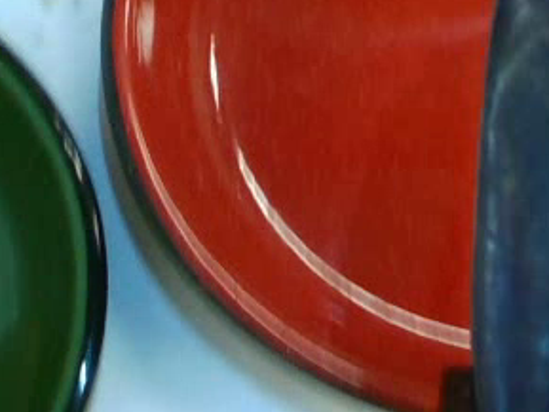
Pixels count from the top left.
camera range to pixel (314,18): 36cm
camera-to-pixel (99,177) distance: 35cm
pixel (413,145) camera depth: 34cm
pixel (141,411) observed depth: 33cm
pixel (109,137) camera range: 35cm
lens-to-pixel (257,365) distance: 33cm
